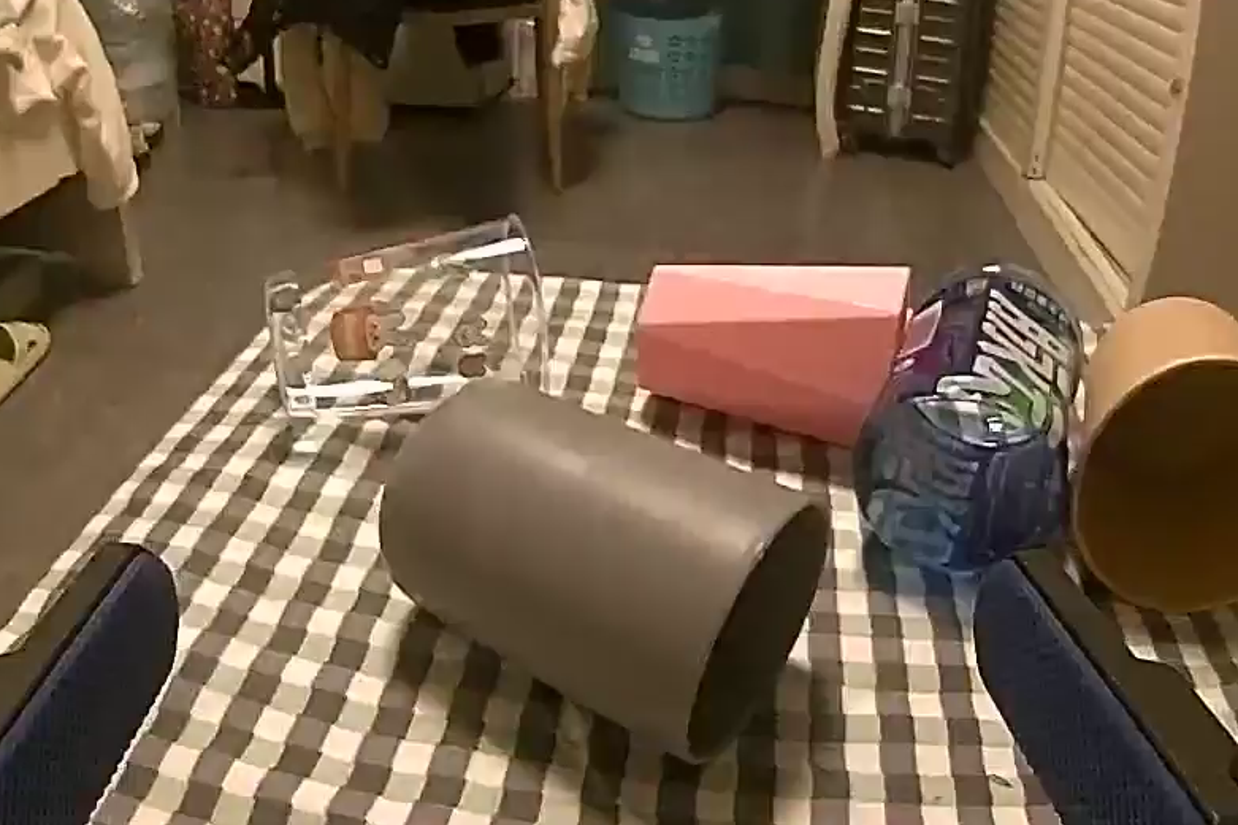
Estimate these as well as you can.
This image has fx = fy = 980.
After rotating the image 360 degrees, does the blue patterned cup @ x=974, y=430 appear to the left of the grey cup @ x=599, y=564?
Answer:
no
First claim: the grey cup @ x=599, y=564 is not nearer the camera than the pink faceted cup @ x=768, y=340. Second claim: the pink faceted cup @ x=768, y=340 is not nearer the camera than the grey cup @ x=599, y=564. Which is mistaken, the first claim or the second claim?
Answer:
the first claim
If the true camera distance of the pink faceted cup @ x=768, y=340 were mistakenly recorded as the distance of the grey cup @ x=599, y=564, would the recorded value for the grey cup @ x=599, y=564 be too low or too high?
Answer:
too high
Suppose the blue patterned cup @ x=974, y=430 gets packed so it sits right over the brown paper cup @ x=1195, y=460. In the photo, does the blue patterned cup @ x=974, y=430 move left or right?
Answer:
right
